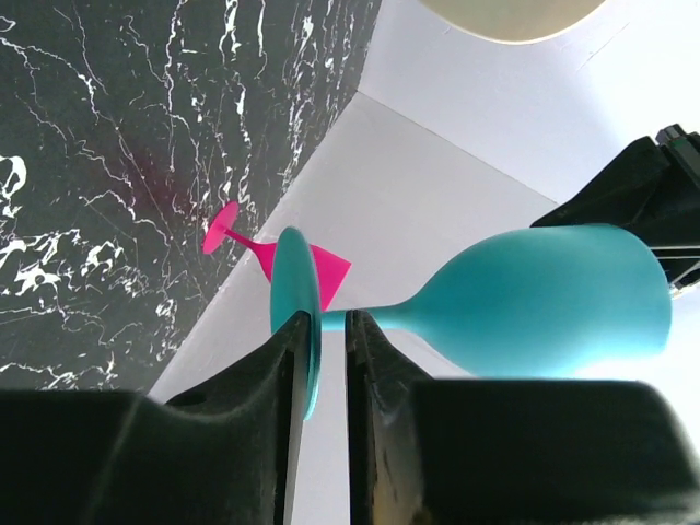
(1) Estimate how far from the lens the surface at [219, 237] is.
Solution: About 54.7 cm
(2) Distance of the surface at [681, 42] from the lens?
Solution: About 56.2 cm
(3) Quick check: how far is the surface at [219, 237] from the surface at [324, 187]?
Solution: About 32.2 cm
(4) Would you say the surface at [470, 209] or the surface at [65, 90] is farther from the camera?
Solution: The surface at [470, 209]
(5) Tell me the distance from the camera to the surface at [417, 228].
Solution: About 83.9 cm
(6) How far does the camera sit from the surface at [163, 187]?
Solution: About 34.9 cm
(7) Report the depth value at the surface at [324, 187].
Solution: About 82.4 cm
